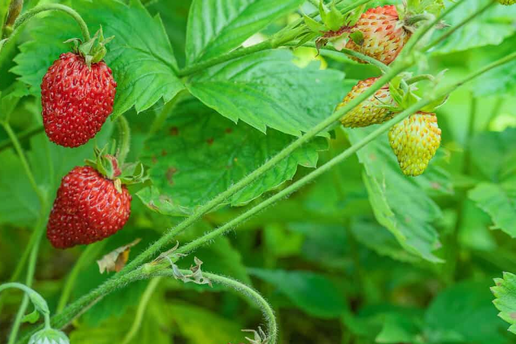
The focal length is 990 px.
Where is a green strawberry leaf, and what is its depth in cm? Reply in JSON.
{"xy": [214, 159], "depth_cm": 21.9}
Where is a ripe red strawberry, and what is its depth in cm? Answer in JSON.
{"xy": [76, 99], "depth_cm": 18.5}
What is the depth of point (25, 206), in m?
0.257
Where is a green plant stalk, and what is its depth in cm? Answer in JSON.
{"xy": [248, 296], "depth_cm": 17.9}
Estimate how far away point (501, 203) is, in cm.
24.1
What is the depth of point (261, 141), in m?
0.216
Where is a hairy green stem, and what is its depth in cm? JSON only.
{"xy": [267, 164], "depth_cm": 17.9}
